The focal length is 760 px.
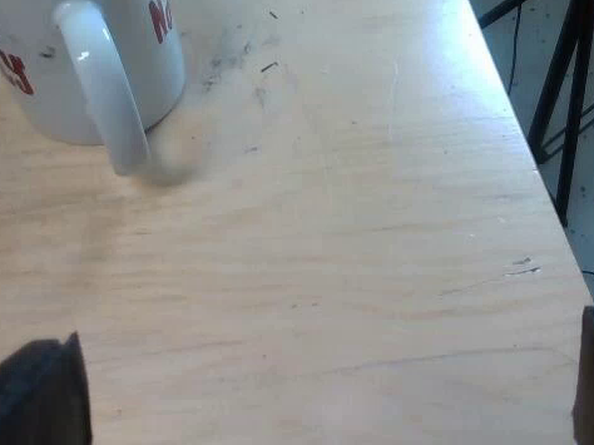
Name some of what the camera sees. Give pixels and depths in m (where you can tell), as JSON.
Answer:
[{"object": "black tripod", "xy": [578, 57]}, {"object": "white mug", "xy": [58, 13], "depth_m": 0.288}, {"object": "wooden table", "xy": [327, 219], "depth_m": 0.329}]

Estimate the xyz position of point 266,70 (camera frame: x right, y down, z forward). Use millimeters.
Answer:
(-15, -76, 380)

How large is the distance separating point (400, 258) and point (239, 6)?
174 mm

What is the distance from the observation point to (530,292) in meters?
0.304

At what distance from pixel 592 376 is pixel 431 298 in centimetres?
20.3

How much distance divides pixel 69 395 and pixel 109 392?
200 millimetres

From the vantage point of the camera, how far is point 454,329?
298 mm

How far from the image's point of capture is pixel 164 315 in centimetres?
30.9

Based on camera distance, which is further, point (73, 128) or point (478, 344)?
point (73, 128)

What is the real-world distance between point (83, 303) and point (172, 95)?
109mm

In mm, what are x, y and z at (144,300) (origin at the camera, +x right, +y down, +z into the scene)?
(-62, 32, 313)

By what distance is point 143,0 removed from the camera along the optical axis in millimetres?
315

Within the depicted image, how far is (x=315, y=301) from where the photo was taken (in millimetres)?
308

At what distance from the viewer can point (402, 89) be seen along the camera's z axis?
14.48 inches

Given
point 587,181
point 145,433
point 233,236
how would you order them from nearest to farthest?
point 145,433, point 233,236, point 587,181

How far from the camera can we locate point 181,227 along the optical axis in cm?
33.1

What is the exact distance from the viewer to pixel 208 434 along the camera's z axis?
28.1 centimetres

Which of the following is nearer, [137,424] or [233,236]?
[137,424]
